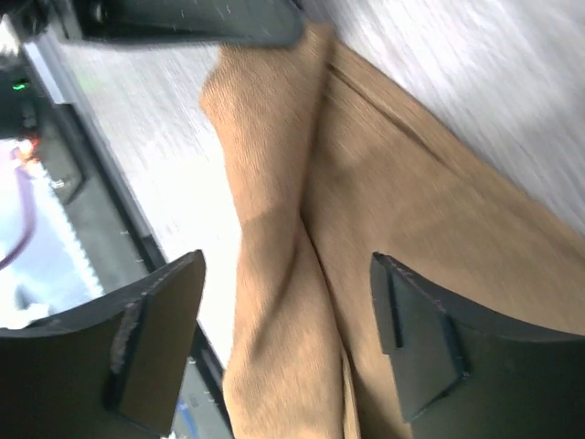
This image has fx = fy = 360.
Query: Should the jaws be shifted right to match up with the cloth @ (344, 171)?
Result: yes
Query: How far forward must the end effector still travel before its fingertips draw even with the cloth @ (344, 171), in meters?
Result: 0.043 meters
